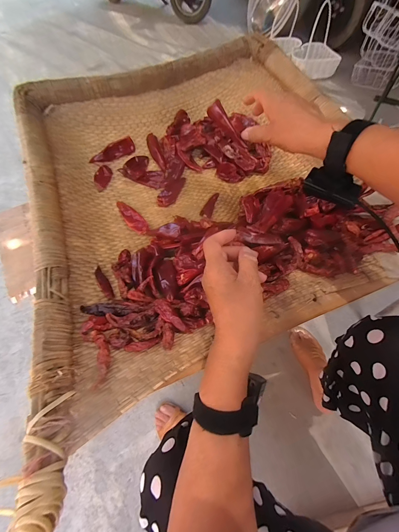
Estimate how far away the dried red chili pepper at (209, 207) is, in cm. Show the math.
Opposite edges: (215, 193), (206, 218)
Actual size ≈ 5.1 cm
Apparent size = sqrt((215 - 206)^2 + (218 - 193)^2) = 27 px
Focal length ≈ 260 px
Depth = focal length * actual size / apparent size = 260 * 5.1 / 27 = 49.1 cm
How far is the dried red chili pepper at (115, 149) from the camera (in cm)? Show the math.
Opposite edges: (89, 161), (134, 144)
Actual size ≈ 10.4 cm
Apparent size = sqrt((134 - 89)^2 + (161 - 144)^2) = 48 px
Depth = focal length * actual size / apparent size = 260 * 10.4 / 48 = 56.3 cm
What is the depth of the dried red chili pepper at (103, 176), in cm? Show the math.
Opposite edges: (110, 168), (97, 189)
Actual size ≈ 5.1 cm
Apparent size = sqrt((110 - 97)^2 + (189 - 168)^2) = 25 px
Depth = focal length * actual size / apparent size = 260 * 5.1 / 25 = 53.0 cm
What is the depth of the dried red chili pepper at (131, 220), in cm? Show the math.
Opposite edges: (116, 203), (147, 232)
Actual size ≈ 8.0 cm
Apparent size = sqrt((147 - 116)^2 + (232 - 203)^2) = 42 px
Depth = focal length * actual size / apparent size = 260 * 8.0 / 42 = 49.5 cm
